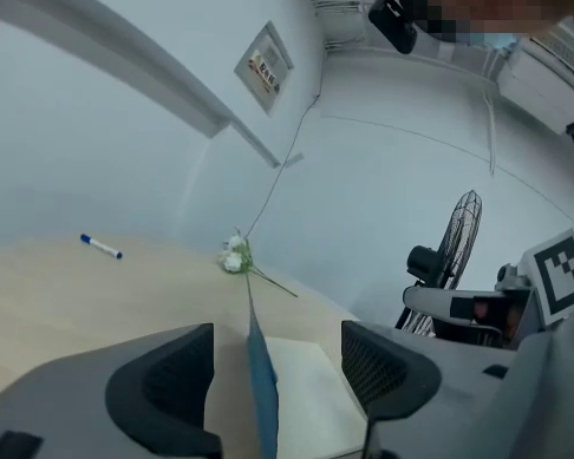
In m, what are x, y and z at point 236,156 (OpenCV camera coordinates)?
(-0.348, -0.519, 1.194)

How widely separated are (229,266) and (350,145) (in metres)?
1.503

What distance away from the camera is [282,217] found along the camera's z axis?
165.2cm

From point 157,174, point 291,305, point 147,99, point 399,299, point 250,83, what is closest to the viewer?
point 291,305

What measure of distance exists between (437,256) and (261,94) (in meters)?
1.455

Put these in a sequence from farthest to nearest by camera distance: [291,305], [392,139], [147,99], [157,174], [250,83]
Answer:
[392,139], [250,83], [157,174], [147,99], [291,305]

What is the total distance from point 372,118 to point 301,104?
0.679m

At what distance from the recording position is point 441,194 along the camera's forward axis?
3.993 feet

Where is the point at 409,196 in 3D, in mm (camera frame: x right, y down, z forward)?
(994, -282, 1309)

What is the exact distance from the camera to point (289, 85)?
131.2cm

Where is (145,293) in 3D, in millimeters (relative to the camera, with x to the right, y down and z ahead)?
(-284, 125, 288)

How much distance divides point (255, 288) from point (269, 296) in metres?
0.056

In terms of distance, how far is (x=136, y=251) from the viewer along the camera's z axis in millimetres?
439

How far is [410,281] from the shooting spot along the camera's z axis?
4.029 ft

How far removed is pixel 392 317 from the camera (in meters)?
1.236

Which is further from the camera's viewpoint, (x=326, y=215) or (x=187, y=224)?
(x=326, y=215)

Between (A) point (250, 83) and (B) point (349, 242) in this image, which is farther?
(B) point (349, 242)

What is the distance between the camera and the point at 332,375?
244 mm

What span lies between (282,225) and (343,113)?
4.103 ft

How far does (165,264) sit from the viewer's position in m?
0.449

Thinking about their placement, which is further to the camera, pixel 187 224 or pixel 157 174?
pixel 187 224

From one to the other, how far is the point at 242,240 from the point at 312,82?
1857mm

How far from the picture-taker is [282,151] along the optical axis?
1.556 metres
